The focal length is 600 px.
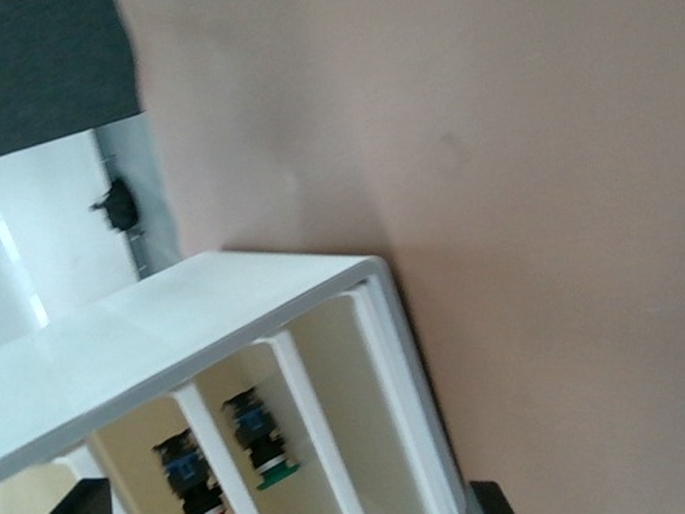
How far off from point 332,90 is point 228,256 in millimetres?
265

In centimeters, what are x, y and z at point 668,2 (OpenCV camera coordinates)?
(11.1, -8.7, 21.0)

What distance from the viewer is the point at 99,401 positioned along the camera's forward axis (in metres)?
0.32

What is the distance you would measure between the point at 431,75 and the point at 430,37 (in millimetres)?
18

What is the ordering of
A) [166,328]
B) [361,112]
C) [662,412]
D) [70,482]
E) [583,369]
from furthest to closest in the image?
[166,328] > [361,112] > [70,482] > [583,369] > [662,412]

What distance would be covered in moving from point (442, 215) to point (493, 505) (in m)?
0.23

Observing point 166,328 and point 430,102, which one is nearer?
point 430,102

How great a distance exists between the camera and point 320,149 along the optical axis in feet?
1.43

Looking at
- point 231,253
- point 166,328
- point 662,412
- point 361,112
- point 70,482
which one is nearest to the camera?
point 662,412

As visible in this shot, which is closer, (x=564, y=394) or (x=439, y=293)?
(x=564, y=394)

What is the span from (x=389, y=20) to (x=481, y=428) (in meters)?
0.26

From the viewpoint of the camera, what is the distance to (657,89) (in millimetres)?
224

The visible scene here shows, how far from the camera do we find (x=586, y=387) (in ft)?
1.02

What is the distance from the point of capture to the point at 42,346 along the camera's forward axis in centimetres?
51.5

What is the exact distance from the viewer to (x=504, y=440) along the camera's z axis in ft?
1.27

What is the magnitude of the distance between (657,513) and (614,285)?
127 millimetres

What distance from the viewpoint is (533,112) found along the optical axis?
0.892 feet

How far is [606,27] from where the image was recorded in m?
0.23

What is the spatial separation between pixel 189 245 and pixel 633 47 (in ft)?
2.16

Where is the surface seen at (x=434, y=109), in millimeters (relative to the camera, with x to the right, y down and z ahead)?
(49, -78, 323)

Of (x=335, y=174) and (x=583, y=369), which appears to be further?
(x=335, y=174)

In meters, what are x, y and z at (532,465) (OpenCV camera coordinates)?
(0.119, 0.131, 0.372)

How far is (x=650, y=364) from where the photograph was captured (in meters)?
0.27
